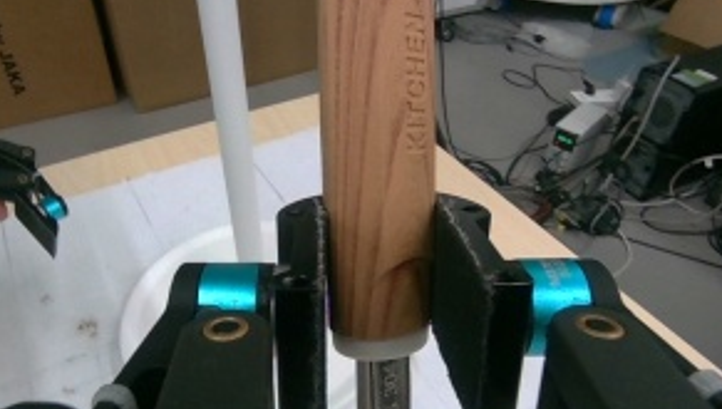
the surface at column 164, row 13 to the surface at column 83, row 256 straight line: 1.47 metres.
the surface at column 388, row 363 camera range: 0.10 metres.
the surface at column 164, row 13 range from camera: 1.71 metres.
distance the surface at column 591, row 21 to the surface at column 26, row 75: 2.42 metres.
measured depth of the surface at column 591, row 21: 2.65 metres.
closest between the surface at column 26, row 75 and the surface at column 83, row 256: The surface at column 83, row 256.
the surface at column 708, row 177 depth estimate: 1.58 metres.
